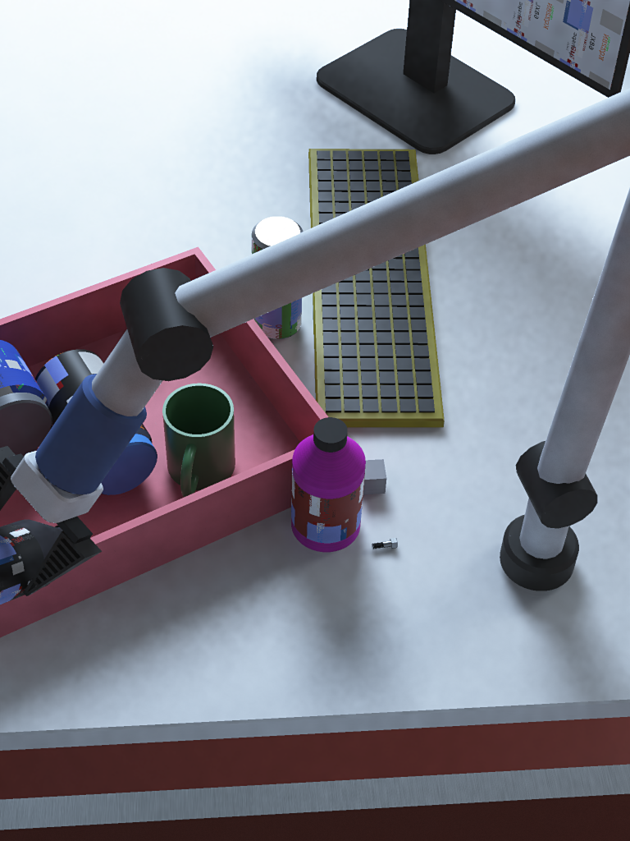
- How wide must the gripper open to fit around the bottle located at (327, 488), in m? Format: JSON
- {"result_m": 0.06}
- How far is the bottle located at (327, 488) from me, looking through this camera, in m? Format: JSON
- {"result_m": 1.25}
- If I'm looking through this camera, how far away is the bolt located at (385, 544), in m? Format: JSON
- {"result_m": 1.32}
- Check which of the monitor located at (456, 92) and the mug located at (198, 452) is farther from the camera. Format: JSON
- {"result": "monitor"}
